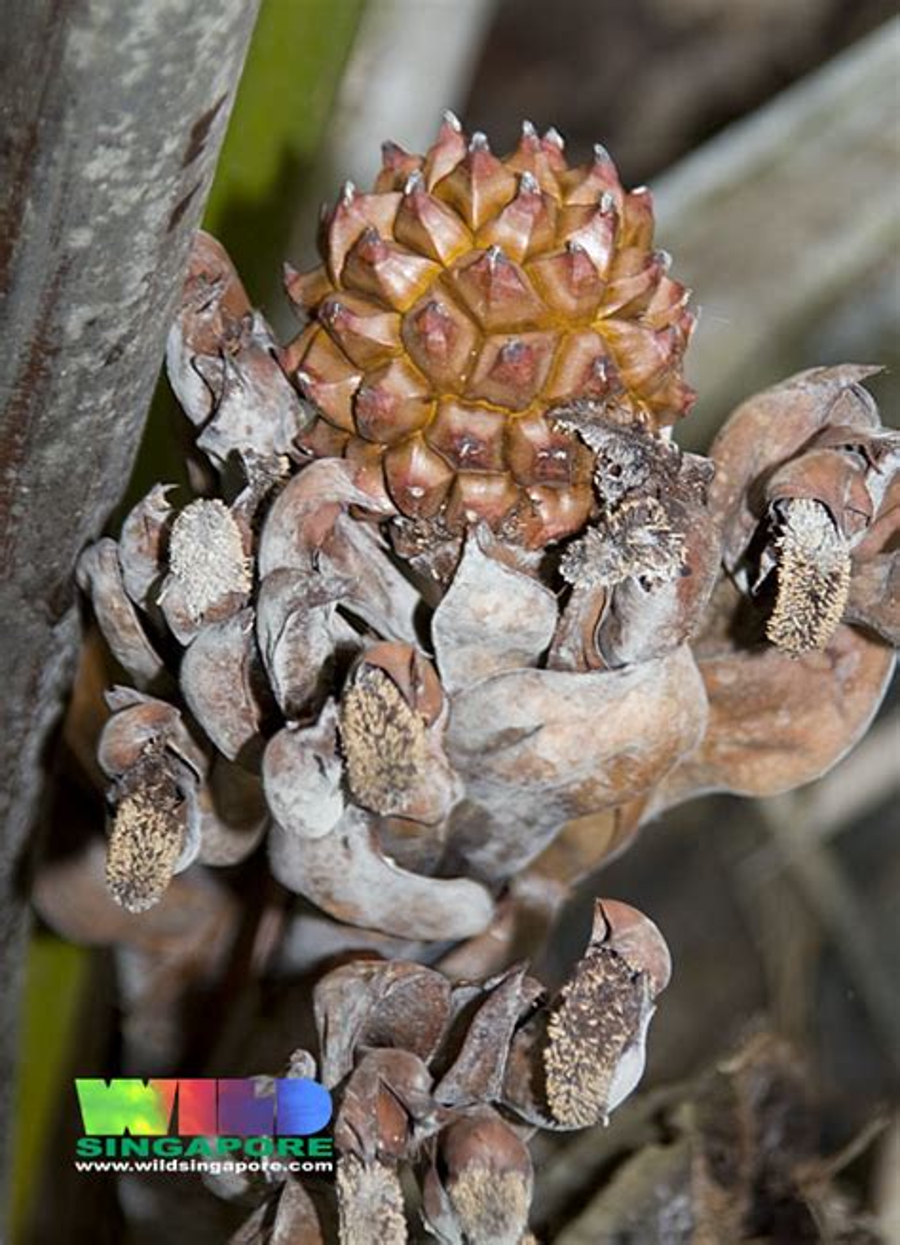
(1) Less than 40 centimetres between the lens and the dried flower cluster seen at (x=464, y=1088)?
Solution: No
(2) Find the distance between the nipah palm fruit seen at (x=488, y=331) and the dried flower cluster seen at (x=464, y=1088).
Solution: About 15.6 centimetres
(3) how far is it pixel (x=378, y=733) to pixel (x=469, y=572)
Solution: About 3.8 centimetres
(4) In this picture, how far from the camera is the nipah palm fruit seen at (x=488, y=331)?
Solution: About 53.9 centimetres
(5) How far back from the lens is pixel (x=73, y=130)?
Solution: About 48.8 centimetres
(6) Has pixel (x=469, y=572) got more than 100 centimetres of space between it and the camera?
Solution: No
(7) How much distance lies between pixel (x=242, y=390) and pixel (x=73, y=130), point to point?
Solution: About 8.8 centimetres
